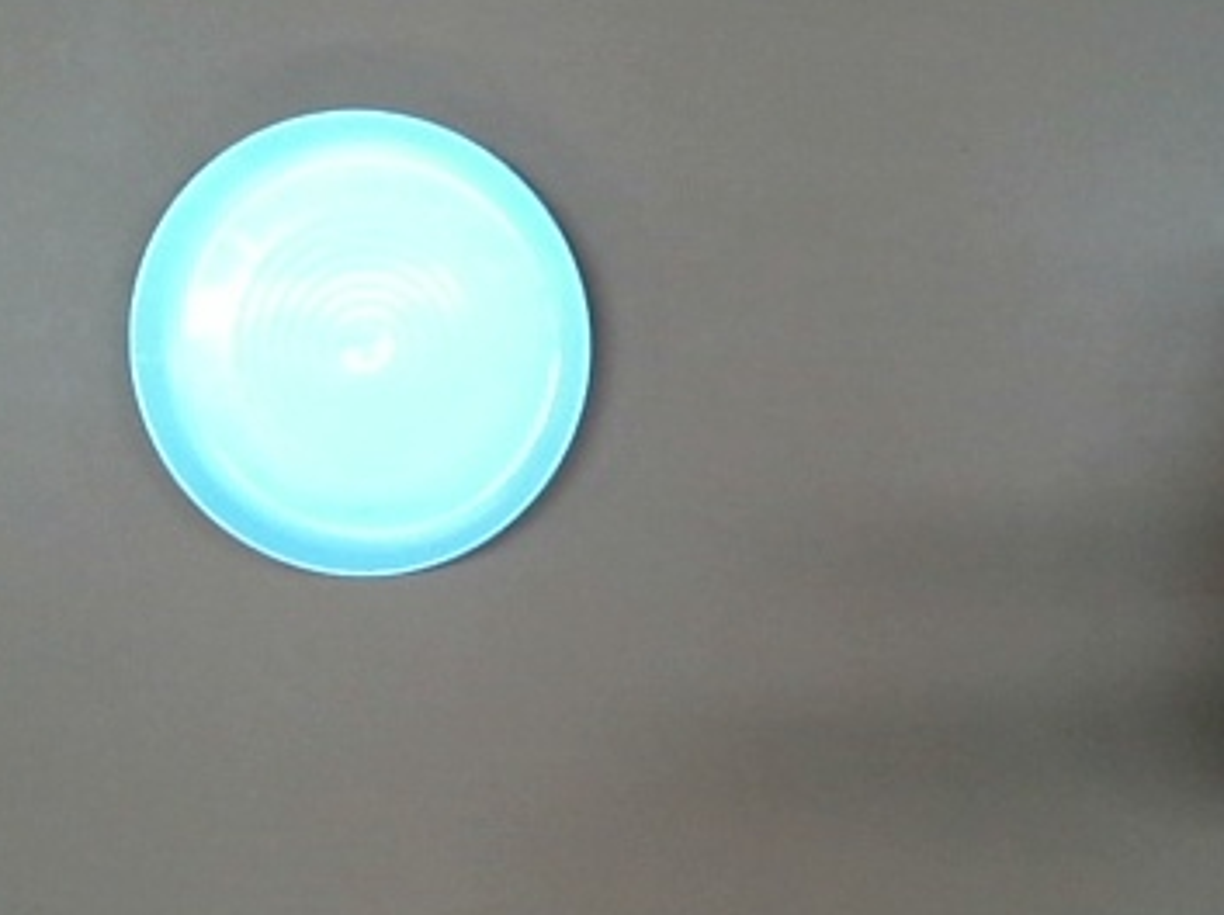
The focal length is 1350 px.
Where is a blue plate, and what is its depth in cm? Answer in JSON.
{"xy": [358, 299], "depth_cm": 55.2}
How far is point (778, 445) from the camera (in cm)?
56.6
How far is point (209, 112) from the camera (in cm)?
54.7
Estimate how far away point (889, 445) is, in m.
0.567
